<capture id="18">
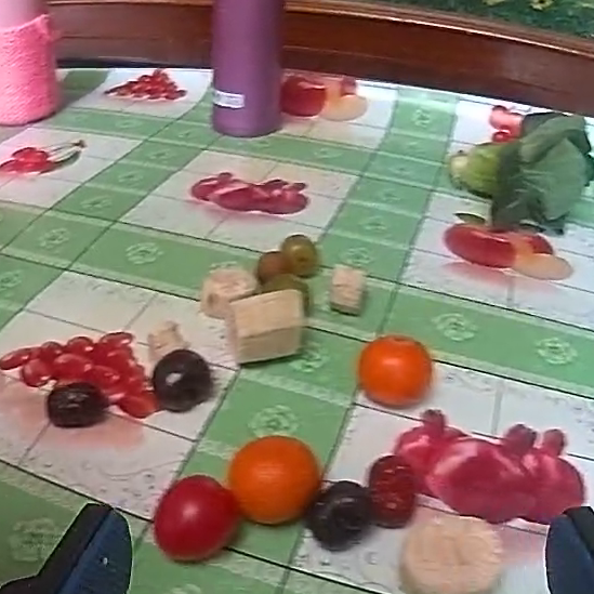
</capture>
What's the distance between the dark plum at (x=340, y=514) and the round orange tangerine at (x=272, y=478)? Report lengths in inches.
About 1.1 inches.
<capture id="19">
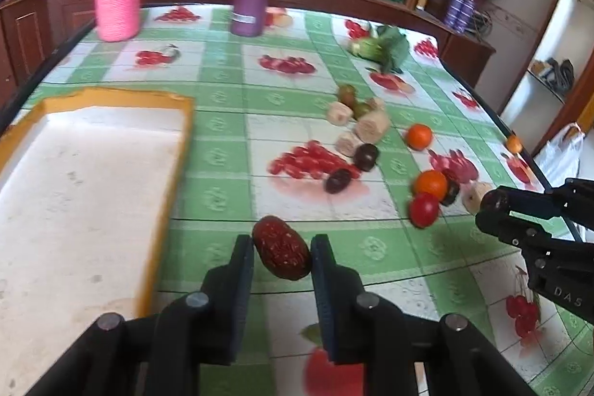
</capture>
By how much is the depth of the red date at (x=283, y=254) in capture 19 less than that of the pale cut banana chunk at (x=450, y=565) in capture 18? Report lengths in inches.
3.9 inches.
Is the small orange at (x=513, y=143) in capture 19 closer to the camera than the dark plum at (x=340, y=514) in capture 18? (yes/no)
No.
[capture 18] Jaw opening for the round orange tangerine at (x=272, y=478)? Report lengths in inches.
About 1.4 inches.
